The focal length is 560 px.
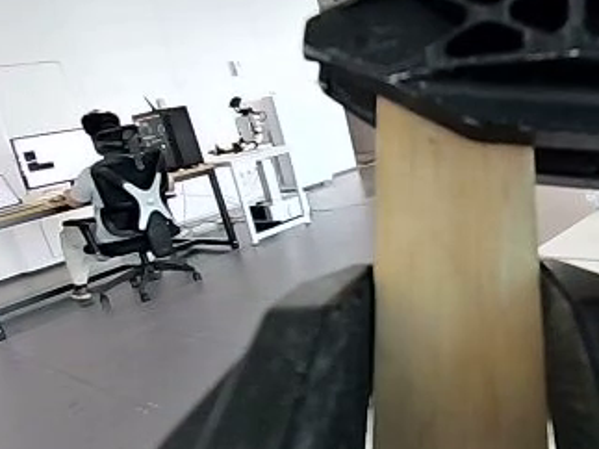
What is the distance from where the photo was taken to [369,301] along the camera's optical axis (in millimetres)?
88

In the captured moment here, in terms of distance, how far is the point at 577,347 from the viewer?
0.212ft

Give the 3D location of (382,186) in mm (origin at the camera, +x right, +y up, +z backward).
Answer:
(13, 6, -91)

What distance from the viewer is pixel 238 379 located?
66 millimetres

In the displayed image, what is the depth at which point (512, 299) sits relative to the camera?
0.266 feet

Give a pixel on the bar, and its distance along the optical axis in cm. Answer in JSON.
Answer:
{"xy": [458, 390], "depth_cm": 8.1}

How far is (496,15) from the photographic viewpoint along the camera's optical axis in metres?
0.08

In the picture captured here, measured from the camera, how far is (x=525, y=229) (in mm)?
82

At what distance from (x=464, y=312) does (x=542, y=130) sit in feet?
0.10

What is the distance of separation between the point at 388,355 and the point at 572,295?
3.0 centimetres

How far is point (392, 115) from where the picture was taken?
0.09 m

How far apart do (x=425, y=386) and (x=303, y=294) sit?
24 mm

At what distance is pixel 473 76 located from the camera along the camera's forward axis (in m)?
0.08

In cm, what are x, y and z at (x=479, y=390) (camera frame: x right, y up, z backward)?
(2.7, -2.5, -8.1)
